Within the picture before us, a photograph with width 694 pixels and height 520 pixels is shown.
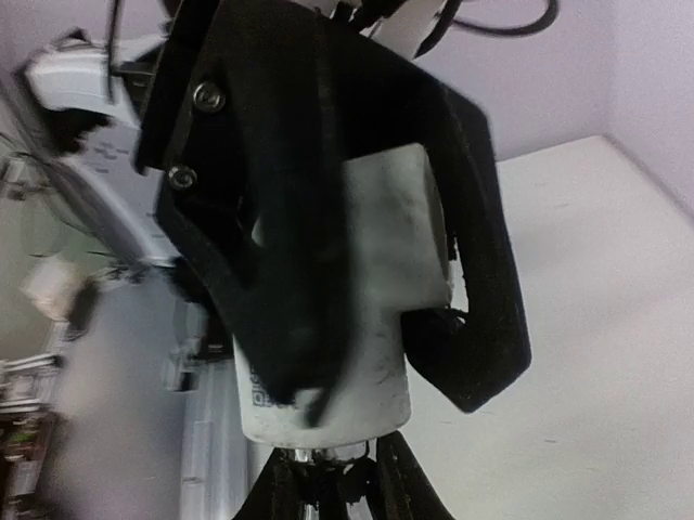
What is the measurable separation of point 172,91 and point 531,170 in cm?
64.8

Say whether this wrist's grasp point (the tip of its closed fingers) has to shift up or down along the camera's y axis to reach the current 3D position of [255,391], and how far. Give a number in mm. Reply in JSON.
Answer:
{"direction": "up", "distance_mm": 24}

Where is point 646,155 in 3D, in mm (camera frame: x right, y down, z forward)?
(555, -190, 497)

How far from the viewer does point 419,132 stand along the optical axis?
0.079 meters

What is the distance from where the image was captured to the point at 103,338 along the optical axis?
0.596 meters

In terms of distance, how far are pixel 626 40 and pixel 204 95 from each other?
2.385 feet

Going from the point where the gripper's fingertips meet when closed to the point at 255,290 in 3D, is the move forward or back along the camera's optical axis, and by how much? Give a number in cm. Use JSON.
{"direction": "back", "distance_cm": 2.6}

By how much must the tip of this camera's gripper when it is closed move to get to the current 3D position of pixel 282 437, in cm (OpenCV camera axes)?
(-1.4, -1.5, -2.3)

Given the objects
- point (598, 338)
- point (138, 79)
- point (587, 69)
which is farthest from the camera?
point (587, 69)

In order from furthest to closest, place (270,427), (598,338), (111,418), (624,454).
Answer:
(111,418)
(598,338)
(624,454)
(270,427)

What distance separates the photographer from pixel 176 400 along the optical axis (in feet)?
1.535

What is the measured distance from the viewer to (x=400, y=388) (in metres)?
0.076

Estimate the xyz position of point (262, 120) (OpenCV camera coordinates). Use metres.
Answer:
(-0.015, -0.027, 0.067)

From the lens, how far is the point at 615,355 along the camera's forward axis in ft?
1.144

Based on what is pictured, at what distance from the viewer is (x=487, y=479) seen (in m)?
0.314

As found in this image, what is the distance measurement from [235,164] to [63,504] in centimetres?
63.9

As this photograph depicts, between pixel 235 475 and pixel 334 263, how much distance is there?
0.428m

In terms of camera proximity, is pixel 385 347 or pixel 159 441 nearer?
pixel 385 347

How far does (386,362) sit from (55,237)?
2.994ft

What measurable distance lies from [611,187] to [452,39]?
0.363 m

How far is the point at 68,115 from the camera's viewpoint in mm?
304

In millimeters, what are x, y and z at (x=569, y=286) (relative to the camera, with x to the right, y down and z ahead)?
(305, 34, 429)

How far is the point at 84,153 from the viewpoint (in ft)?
1.113

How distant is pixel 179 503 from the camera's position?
0.363m

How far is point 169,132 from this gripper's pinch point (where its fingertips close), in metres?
0.102

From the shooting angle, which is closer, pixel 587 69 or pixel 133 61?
pixel 133 61

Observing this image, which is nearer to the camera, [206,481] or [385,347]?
[385,347]
